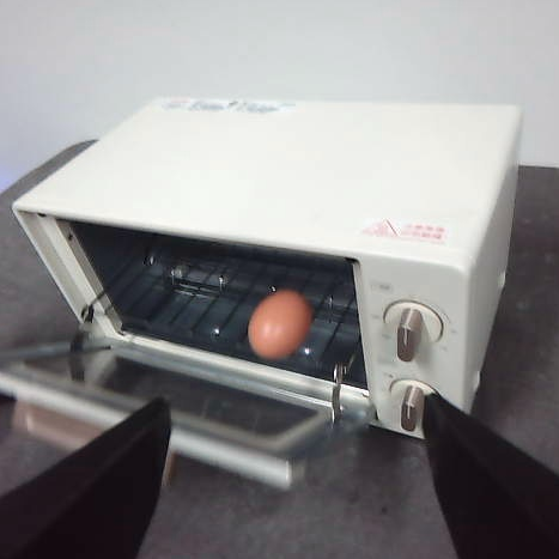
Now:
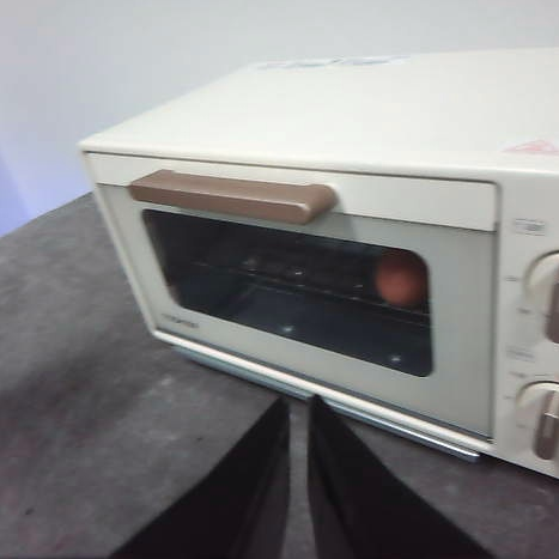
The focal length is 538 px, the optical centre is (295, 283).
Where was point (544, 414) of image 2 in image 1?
[404, 402]
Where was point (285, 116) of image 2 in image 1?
[196, 177]
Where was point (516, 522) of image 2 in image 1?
[398, 470]
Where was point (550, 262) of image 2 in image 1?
[397, 308]
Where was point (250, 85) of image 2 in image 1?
[160, 129]
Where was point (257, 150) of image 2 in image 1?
[178, 220]
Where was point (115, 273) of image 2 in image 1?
[47, 283]
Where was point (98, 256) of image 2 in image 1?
[26, 266]
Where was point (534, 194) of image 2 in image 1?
[381, 267]
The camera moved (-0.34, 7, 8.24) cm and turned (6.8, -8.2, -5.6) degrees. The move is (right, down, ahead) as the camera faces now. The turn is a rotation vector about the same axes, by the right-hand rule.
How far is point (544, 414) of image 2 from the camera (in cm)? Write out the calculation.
Same point in image 1: (404, 402)
Lens distortion: small
Corrected for the turn = (404, 402) rotated by (-6.8, 8.2, 5.6) degrees = (476, 492)
Shift in y = 492 − 414 = 78 px
Pixels from centre = 492 − 283 = 209 px
Depth = (focal length × move down − pixels from centre × move ahead) / shift = (538 × 7 − 209 × 8.24) / 78 = (3766 − 1722.16) / 78 = 2043.84 / 78 = 26.2 cm
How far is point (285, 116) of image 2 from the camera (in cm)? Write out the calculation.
Same point in image 1: (196, 177)
Lens distortion: small
Corrected for the turn = (196, 177) rotated by (-6.8, 8.2, 5.6) degrees = (282, 238)
Shift in y = 238 − 116 = 122 px
Pixels from centre = 238 − 283 = -45 px
Depth = (focal length × move down − pixels from centre × move ahead) / shift = (538 × 7 − (-45) × 8.24) / 122 = (3766 − (-370.8)) / 122 = 4136.8 / 122 = 33.9 cm
